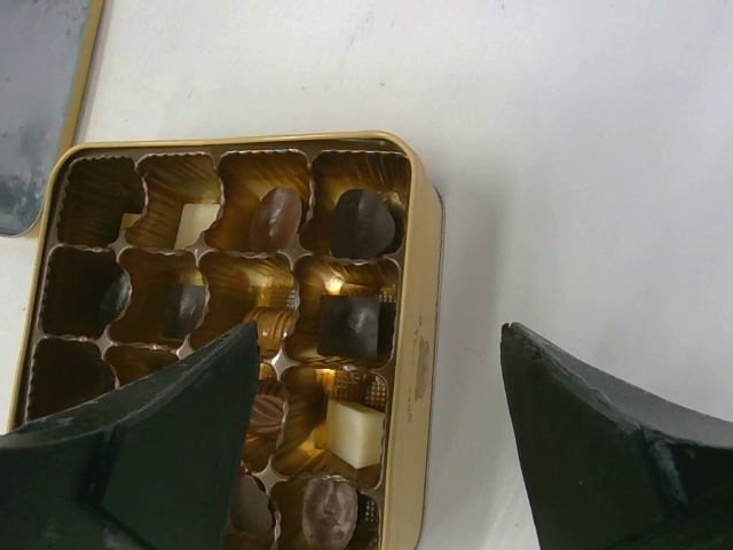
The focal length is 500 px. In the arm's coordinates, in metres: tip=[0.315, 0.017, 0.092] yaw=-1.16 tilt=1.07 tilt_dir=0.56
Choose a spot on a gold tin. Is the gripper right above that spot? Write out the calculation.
Gold tin: at (124, 183)
Spot straight below the gripper: (400, 336)
Offset right in the image: about -0.140 m
Offset up in the image: about 0.075 m
Image right, in the arm's axes = (cos(yaw), sin(yaw)) = (cos(-1.16), sin(-1.16)) = (0.399, -0.917)
Image up, in the arm's axes = (-sin(yaw), cos(yaw)) = (0.917, 0.399)
Move = offset right * image right + offset up * image up = -0.140 * (0.399, -0.917) + 0.075 * (0.917, 0.399) = (0.013, 0.158) m
Target = tip + move = (0.315, 0.017) + (0.013, 0.158) = (0.328, 0.175) m
Distance to move = sqrt(0.013^2 + 0.158^2) = 0.159 m
Lined up (within 0.02 m)? 0.159 >= 0.02, so no
